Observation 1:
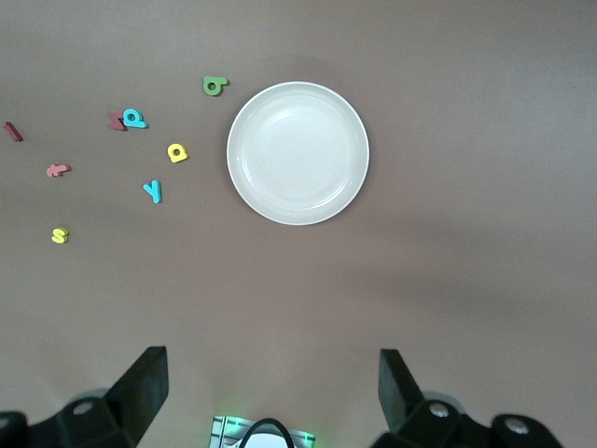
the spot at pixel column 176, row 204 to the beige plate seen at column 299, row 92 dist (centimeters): 25.2
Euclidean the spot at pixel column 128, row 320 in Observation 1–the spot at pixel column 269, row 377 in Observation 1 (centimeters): 26.7
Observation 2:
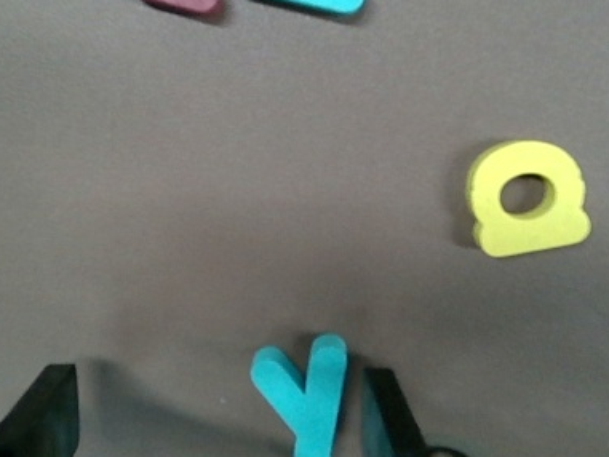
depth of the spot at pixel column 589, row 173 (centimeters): 14.6
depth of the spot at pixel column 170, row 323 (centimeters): 15.9
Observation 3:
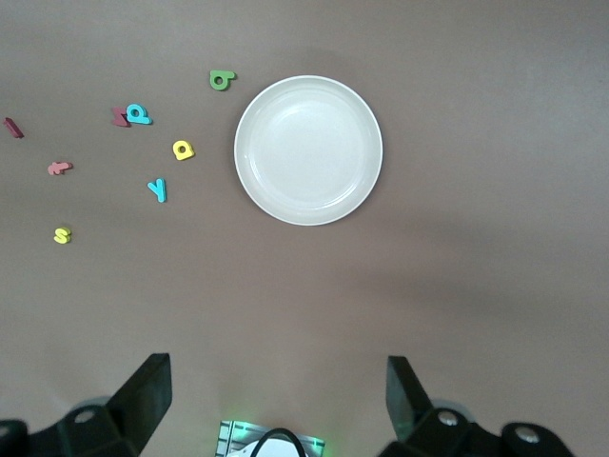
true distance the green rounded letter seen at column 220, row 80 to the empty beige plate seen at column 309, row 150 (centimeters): 15.2
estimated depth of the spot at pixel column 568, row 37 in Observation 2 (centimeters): 13.9
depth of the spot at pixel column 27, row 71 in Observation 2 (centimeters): 14.8
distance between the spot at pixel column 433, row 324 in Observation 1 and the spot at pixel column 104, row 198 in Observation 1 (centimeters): 56.8
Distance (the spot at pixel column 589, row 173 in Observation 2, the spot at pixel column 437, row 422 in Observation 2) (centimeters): 7.1
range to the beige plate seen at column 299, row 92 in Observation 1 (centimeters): 48.8
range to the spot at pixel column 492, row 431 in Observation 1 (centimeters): 9.9
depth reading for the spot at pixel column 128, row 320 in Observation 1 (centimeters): 62.5
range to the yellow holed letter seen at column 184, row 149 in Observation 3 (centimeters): 52.5
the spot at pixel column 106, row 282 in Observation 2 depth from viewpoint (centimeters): 15.8
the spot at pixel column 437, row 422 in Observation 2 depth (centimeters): 16.1
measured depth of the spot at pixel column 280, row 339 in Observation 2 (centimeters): 15.9
